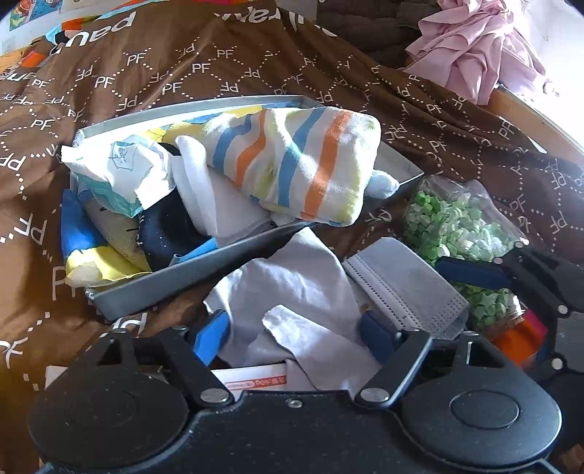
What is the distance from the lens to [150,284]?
0.454ft

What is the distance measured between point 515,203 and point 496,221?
13.5cm

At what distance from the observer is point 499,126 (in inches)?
13.28

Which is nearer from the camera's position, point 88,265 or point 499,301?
point 88,265

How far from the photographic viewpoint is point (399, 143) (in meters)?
0.35

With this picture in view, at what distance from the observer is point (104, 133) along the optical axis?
248 millimetres

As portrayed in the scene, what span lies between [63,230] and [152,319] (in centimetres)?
9.0

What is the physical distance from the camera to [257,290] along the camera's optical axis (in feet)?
0.51

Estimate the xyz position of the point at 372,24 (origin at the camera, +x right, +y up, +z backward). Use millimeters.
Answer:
(210, 621, -528)

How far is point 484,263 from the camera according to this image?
0.516 ft

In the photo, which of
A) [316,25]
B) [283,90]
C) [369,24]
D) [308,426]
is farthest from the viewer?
[369,24]

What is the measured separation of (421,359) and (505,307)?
177mm

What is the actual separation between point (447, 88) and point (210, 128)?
1.663 ft

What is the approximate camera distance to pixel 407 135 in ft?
1.28

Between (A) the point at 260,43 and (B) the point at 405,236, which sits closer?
(B) the point at 405,236

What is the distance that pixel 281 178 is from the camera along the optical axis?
0.18 m

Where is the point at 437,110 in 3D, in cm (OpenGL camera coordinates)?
(25.3, 25.4, -39.4)

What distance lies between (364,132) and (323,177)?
0.06 m

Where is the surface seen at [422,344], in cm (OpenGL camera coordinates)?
(4.3, -3.1, -8.2)

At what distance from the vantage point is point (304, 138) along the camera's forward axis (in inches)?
7.51

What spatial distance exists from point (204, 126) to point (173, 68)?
0.951 feet

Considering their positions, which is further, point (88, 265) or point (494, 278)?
point (494, 278)

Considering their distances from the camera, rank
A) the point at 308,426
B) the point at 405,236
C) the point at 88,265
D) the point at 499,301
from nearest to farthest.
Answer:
the point at 308,426 → the point at 88,265 → the point at 499,301 → the point at 405,236
